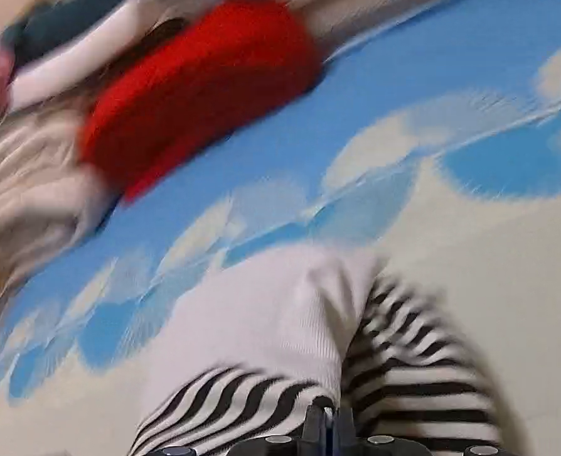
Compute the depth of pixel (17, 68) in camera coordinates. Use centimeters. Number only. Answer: 116.8
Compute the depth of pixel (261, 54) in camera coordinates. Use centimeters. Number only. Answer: 94.0
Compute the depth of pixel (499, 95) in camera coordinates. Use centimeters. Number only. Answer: 57.8
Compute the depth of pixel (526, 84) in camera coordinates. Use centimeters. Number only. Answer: 56.3
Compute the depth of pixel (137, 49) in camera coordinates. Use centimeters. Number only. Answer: 104.5
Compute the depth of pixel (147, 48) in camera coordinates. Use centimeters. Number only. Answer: 104.4
